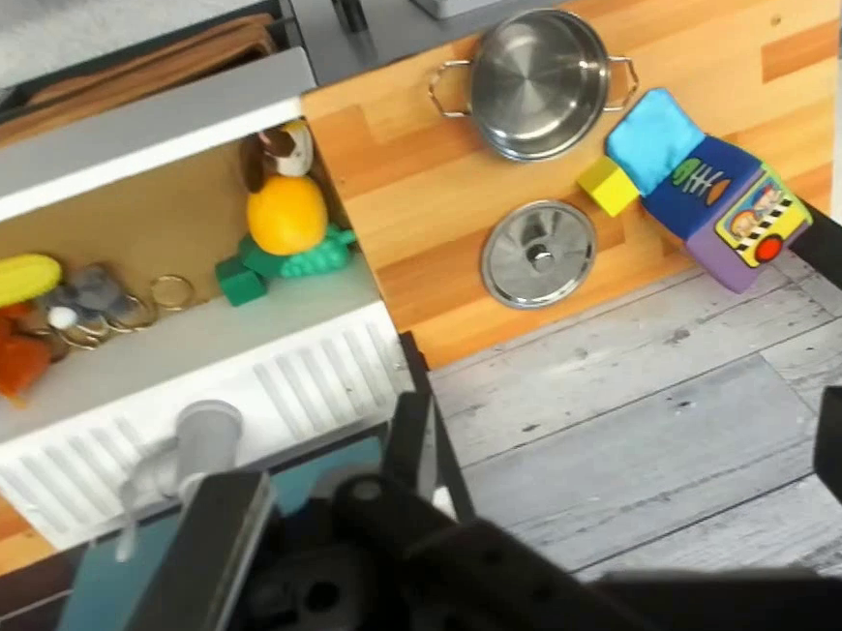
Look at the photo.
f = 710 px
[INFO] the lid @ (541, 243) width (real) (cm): 9.1
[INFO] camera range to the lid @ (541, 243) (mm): 549
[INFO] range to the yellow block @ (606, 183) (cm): 51.8
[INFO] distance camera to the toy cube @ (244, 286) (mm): 578
